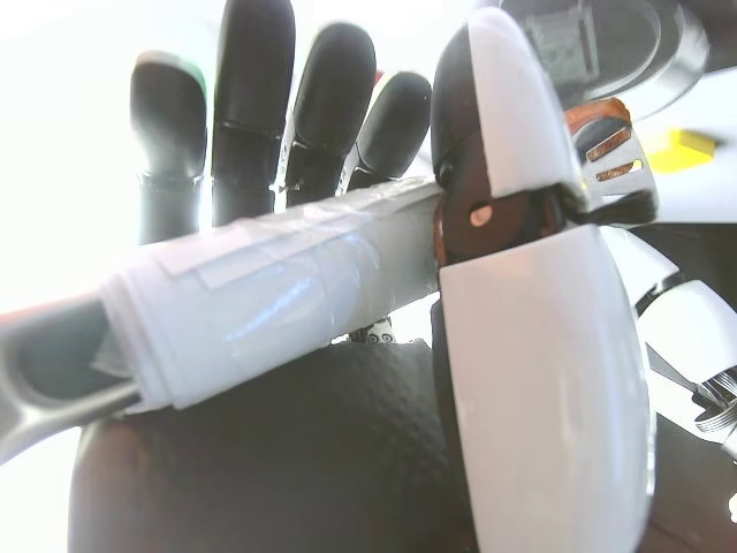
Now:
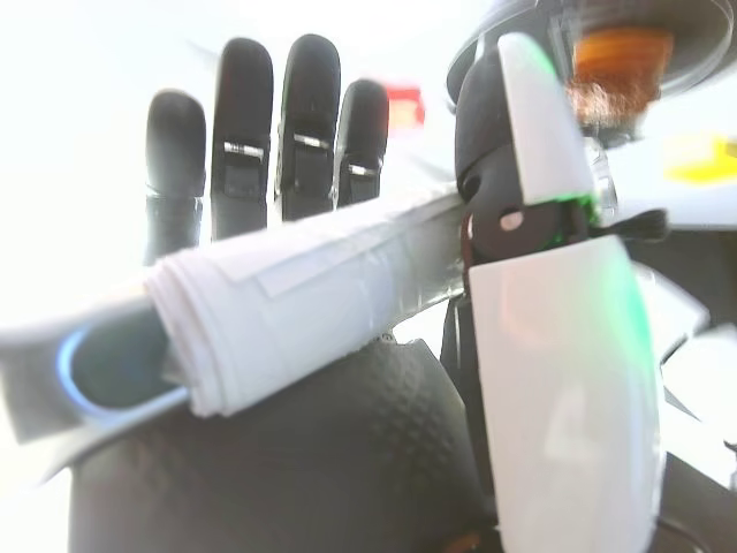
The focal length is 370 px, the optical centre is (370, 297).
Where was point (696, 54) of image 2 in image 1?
[633, 46]
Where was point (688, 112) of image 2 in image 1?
[636, 97]
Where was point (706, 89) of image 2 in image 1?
[647, 76]
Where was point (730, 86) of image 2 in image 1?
[666, 74]
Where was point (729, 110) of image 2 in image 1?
[668, 94]
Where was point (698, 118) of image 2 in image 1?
[645, 102]
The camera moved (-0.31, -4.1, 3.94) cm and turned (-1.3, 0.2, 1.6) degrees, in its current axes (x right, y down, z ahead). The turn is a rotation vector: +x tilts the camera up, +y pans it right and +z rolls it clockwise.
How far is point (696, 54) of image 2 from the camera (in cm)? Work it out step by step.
Match in image 1: (633, 46)
Lens distortion: too large to triangulate
Depth ~ 15.7 cm
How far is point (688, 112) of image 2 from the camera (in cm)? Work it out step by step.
Match in image 1: (636, 97)
Lens distortion: too large to triangulate
Depth ~ 19.3 cm
